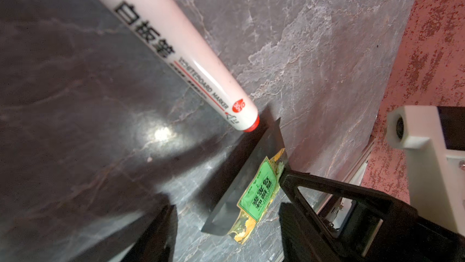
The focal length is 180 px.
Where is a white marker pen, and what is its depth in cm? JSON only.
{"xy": [173, 40], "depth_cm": 5.8}
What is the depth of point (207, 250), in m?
0.132
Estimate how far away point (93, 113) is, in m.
0.063
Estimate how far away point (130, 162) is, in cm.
7.6
